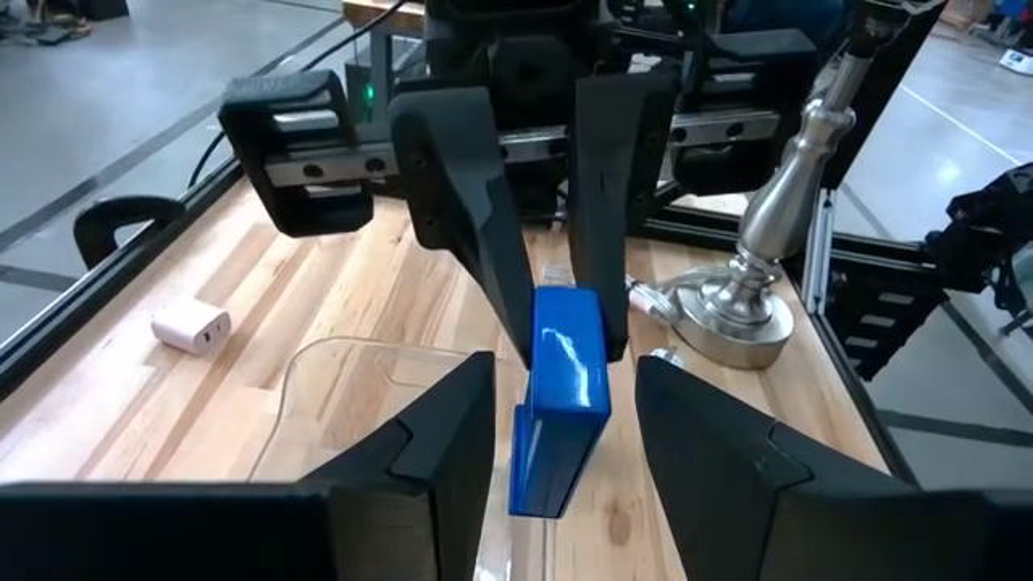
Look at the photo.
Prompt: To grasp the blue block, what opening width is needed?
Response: 1.7 cm

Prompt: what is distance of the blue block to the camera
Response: 10.5 cm

